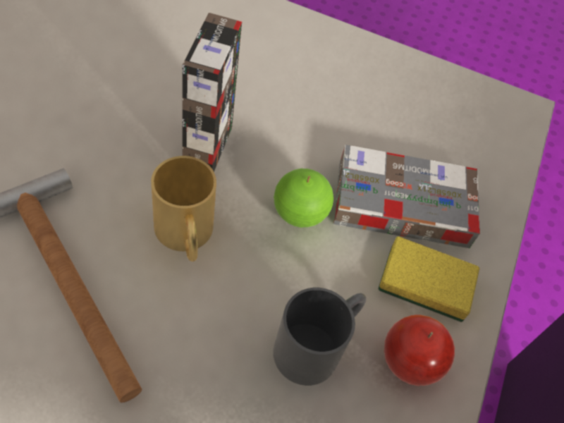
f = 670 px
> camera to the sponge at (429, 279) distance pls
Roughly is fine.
78 centimetres
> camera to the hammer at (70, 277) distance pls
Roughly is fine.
73 centimetres
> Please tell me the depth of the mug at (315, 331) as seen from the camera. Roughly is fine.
75 centimetres
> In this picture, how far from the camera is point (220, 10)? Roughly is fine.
103 centimetres
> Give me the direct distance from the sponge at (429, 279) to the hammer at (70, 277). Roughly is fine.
40 centimetres
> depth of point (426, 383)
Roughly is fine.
70 centimetres
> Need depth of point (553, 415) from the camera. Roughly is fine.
124 centimetres
